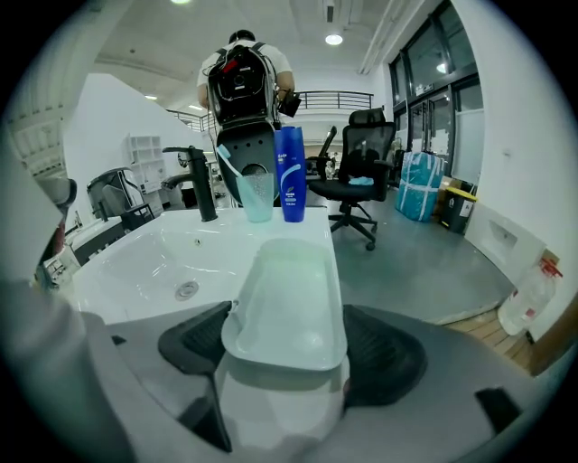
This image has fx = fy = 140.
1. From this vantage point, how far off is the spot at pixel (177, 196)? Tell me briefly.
About 2.82 m from the camera.
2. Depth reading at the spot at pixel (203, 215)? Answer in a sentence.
The camera is 0.31 m from the spot at pixel (203, 215).
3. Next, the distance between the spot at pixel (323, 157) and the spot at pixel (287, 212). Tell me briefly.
Best guess: 1.07 m.
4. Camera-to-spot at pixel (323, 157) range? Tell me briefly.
Roughly 1.07 m from the viewpoint.
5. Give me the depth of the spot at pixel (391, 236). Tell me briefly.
Depth: 1.14 m.
